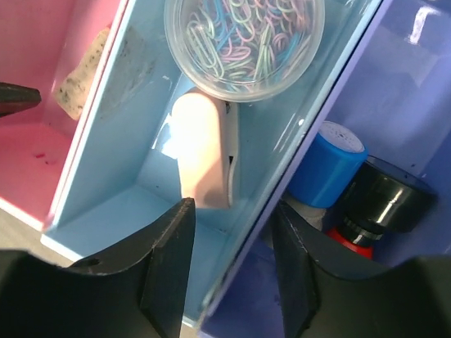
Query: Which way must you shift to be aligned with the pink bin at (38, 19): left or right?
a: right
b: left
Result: b
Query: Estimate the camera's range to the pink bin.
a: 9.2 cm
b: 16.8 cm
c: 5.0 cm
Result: b
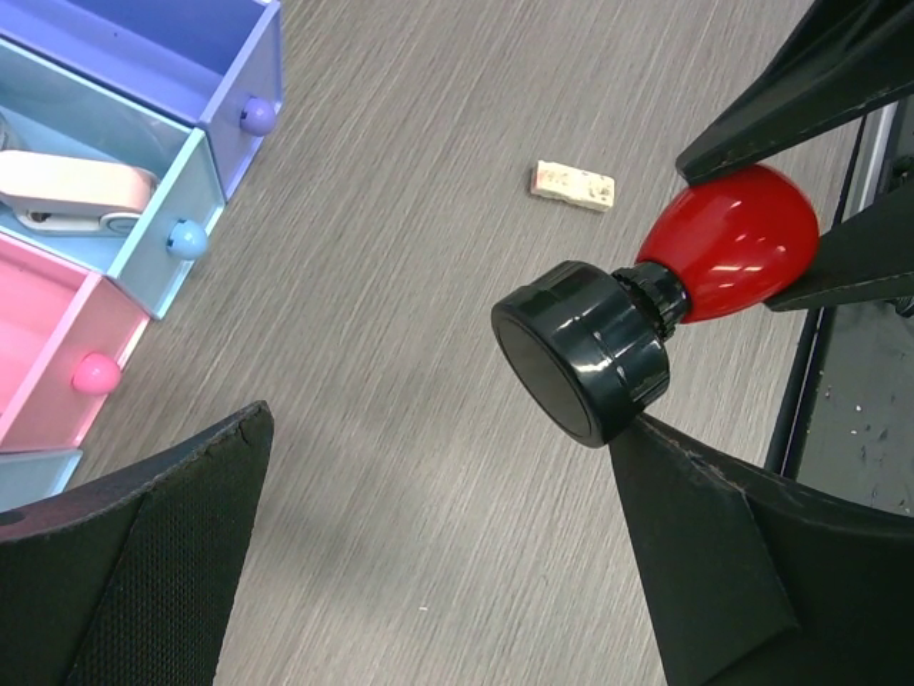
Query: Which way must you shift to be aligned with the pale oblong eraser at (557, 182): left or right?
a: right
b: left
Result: a
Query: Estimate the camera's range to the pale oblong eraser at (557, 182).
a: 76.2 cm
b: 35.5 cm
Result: b
